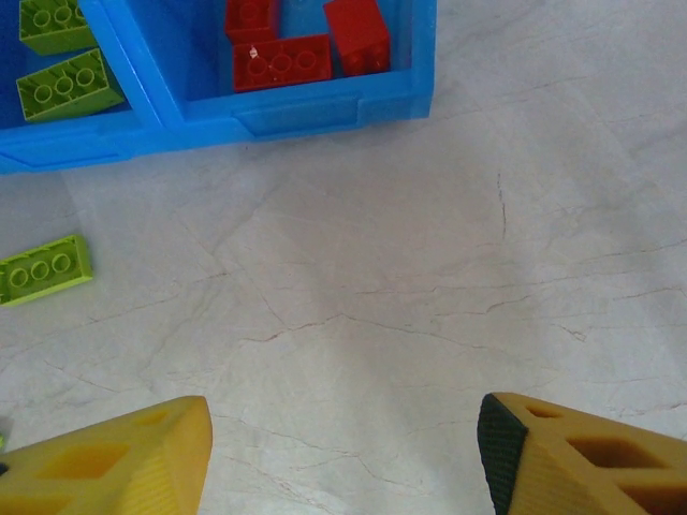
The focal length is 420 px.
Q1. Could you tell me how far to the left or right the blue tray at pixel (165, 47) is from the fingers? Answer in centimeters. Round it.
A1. left 10 centimeters

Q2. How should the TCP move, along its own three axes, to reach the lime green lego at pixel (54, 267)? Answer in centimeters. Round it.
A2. left 20 centimeters, down 6 centimeters and forward 18 centimeters

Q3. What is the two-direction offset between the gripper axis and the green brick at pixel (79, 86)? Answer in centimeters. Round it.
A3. left 18 centimeters and up 5 centimeters

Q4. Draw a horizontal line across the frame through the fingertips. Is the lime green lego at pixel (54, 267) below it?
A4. no

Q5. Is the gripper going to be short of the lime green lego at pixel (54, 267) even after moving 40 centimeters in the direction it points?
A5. no

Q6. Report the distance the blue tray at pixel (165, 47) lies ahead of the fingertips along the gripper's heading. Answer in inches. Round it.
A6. 7 inches

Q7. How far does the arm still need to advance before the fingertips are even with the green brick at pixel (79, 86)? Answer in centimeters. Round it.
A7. 25 centimeters

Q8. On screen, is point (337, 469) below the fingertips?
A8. yes

